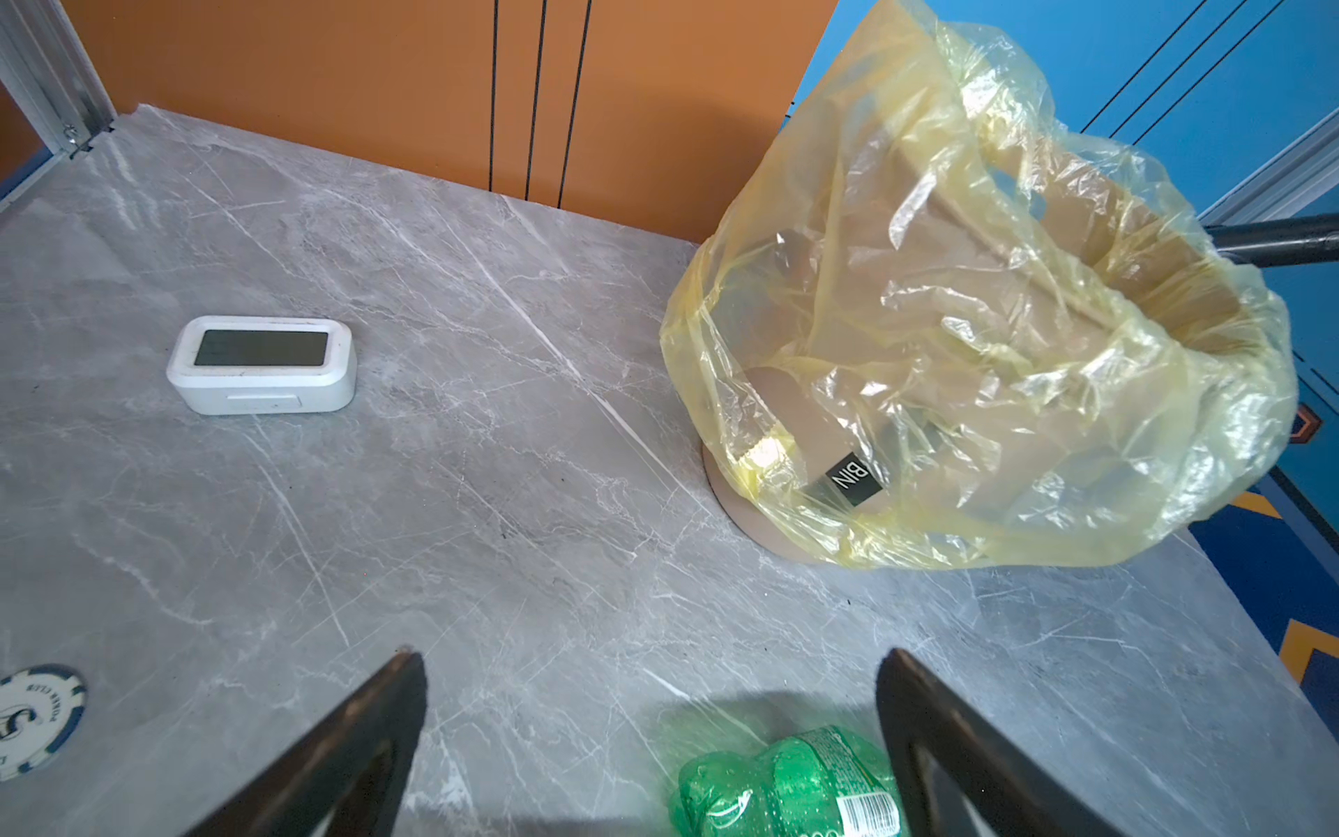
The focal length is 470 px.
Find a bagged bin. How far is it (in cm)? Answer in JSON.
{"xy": [978, 361], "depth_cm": 15.5}
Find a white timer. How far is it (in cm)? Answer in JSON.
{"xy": [248, 364], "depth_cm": 28.4}
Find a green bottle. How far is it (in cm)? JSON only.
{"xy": [816, 786], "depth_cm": 22.8}
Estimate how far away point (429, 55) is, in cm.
40.7
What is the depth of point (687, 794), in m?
0.229
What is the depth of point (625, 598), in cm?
30.7
